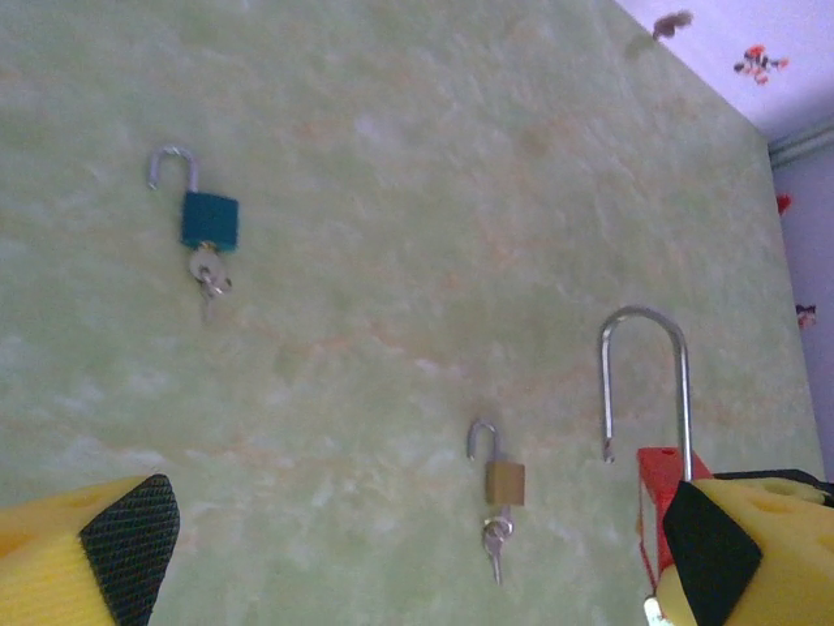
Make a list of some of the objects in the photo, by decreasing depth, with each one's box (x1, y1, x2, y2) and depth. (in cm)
1. brass padlock: [468, 420, 525, 507]; 30.3 cm
2. teal padlock: [147, 145, 238, 321]; 23.8 cm

